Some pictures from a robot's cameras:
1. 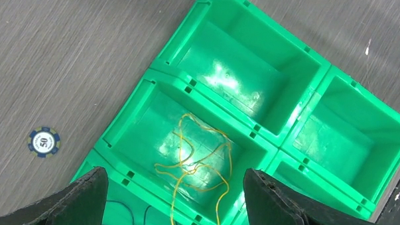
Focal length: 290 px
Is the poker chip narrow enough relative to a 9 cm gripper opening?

yes

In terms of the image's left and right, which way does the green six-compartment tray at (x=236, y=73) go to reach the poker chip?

left

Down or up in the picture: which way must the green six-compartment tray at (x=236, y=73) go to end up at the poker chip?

down

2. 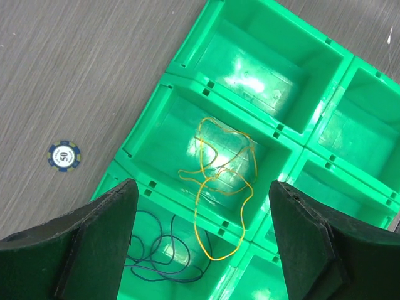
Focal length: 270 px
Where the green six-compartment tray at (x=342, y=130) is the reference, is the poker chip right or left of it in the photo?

left

